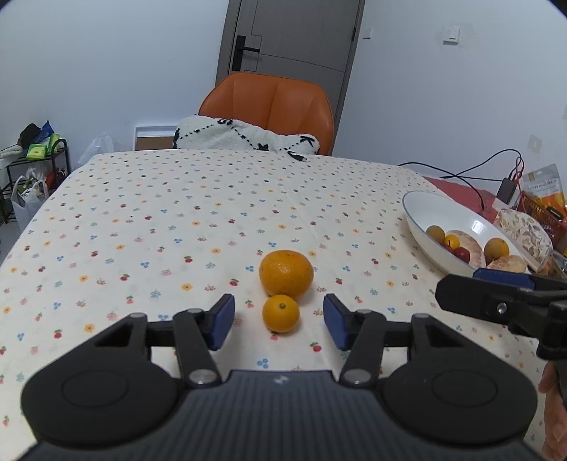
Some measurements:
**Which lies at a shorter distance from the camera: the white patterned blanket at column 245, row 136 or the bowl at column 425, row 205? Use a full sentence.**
Comparing the white patterned blanket at column 245, row 136 with the bowl at column 425, row 205, the nearer to the camera is the bowl.

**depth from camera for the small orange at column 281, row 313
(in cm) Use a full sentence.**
The camera is separated from the small orange at column 281, row 313 by 15.7cm.

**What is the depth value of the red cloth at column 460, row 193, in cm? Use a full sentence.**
From the lens, the red cloth at column 460, row 193 is about 55.7cm away.

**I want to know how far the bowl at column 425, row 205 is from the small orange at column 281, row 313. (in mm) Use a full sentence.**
As the crow flies, the bowl at column 425, row 205 to the small orange at column 281, row 313 is 291mm.

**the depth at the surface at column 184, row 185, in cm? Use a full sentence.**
The z-distance from the camera to the surface at column 184, row 185 is 31.8cm.

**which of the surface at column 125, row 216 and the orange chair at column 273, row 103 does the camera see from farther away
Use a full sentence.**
Seen from the camera, of the surface at column 125, row 216 and the orange chair at column 273, row 103 the further one is the orange chair at column 273, row 103.

